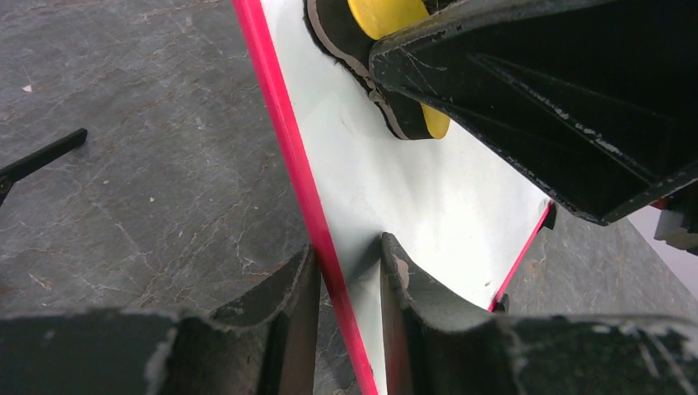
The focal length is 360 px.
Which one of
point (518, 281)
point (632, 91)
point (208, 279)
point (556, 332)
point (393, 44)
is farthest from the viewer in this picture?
point (518, 281)

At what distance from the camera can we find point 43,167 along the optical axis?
0.194 meters

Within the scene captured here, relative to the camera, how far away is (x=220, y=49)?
291 mm

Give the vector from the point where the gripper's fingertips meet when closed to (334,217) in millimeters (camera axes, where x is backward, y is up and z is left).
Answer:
(26, 12, 5)

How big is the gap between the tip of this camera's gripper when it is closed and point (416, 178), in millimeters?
42

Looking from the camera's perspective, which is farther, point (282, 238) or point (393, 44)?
point (282, 238)

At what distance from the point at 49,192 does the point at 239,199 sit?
10.1cm

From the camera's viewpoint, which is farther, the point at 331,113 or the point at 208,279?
the point at 208,279

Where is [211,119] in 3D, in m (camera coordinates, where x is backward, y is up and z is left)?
(-0.258, 0.057, 0.104)

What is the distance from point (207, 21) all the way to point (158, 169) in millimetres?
152

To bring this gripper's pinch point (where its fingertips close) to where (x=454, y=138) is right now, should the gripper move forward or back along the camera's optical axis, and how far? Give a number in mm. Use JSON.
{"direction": "forward", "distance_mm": 34}

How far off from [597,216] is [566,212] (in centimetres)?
39.9

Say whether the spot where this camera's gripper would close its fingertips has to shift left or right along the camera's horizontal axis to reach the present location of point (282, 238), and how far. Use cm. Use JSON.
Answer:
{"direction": "left", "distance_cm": 4.7}

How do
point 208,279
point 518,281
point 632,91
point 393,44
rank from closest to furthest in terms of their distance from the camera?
point 632,91 → point 393,44 → point 208,279 → point 518,281

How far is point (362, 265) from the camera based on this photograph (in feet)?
0.455

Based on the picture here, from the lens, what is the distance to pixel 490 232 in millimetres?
239

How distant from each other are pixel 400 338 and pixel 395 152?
7.9 centimetres

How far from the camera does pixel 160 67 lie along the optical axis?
0.844ft

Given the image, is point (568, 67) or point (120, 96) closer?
point (568, 67)

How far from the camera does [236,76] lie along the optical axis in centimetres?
28.7

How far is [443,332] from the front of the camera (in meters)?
0.047

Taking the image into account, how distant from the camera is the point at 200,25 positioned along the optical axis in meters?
0.293

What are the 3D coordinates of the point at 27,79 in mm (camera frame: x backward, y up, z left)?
(-211, 71, 196)

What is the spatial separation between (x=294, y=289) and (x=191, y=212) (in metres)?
0.159

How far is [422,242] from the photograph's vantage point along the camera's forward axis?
17.2 cm

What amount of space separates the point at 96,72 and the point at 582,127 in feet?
0.912

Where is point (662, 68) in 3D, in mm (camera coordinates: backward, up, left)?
(-65, 24, -56)
